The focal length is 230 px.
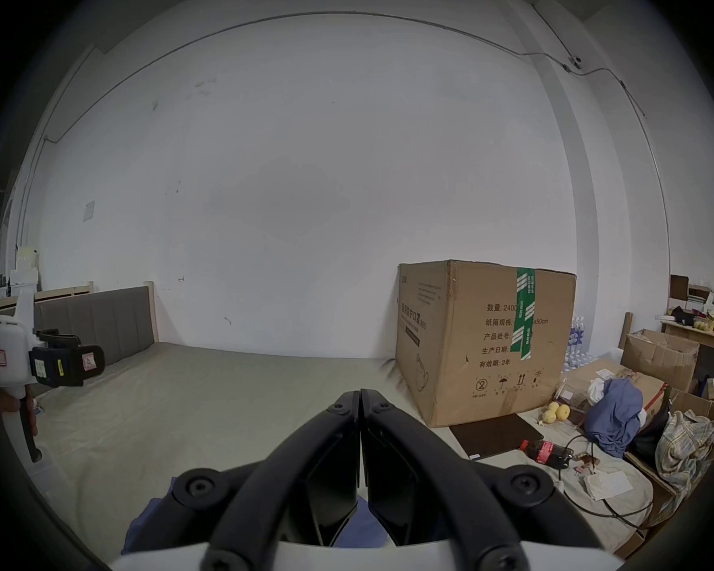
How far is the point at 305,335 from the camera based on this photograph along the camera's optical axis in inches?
45.63

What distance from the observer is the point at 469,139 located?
1101 mm

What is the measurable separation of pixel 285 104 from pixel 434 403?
1.646 metres

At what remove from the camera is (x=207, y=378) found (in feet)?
2.562

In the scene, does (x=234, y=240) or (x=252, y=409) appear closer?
(x=252, y=409)

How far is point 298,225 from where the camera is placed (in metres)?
1.119

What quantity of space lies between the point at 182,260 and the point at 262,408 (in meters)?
1.026

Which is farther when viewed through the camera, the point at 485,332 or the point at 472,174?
the point at 472,174

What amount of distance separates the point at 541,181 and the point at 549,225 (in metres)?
0.317

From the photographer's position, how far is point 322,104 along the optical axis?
1.066 metres

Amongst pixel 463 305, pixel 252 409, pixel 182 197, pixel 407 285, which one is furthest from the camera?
pixel 182 197

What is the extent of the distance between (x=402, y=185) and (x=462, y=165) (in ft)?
1.327

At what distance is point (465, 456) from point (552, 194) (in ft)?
5.597

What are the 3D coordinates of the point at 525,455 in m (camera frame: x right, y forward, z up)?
(0.440, 0.377, -0.447)

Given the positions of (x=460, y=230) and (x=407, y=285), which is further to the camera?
(x=460, y=230)

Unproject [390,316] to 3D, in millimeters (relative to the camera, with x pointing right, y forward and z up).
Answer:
(173, 1169, -160)

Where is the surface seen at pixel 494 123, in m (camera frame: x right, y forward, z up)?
(0.896, 1.093, 1.095)

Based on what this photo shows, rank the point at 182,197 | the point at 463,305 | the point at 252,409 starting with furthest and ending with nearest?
1. the point at 182,197
2. the point at 252,409
3. the point at 463,305

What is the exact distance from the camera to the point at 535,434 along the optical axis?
44.5cm

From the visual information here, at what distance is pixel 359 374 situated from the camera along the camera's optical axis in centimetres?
96.5

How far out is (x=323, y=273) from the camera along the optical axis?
3.744 feet

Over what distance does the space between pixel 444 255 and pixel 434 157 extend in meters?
0.558

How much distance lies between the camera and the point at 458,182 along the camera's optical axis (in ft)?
3.685
